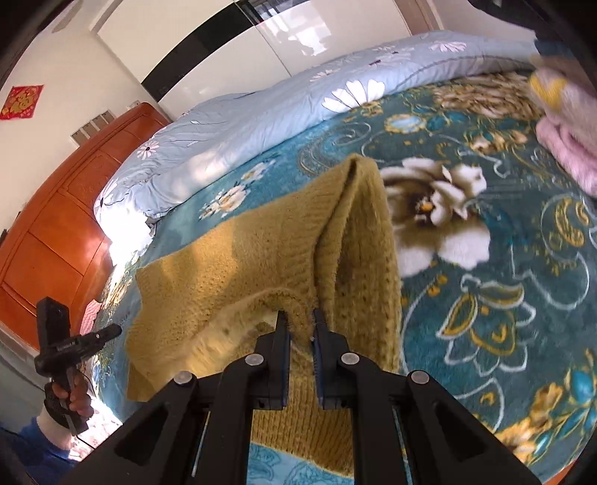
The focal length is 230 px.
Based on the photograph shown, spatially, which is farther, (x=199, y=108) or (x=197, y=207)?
(x=199, y=108)

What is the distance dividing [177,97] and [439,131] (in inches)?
79.36

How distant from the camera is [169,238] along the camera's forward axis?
549 millimetres

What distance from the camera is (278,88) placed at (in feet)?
3.203

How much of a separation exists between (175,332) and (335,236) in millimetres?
211

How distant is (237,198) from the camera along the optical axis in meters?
0.435

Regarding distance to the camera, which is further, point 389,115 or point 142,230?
point 142,230

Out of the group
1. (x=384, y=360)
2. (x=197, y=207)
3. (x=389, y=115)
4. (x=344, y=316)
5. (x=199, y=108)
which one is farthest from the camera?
(x=199, y=108)

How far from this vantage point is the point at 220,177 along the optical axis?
22.66 inches

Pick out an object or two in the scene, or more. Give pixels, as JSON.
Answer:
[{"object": "orange wooden headboard", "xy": [56, 224]}, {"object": "light blue flowered duvet", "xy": [280, 105]}]

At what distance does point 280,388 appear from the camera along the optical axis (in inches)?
2.71

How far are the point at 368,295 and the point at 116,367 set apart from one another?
0.531 meters

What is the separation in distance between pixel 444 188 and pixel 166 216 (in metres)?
0.783

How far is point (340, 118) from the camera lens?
41.6 centimetres

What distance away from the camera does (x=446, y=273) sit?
0.149m

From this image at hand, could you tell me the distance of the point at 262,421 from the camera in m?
0.133

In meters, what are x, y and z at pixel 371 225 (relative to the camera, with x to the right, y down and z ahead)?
(0.060, -0.027, 0.182)

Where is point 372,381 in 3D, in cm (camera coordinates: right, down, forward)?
(2.5, 4.1, 6.5)
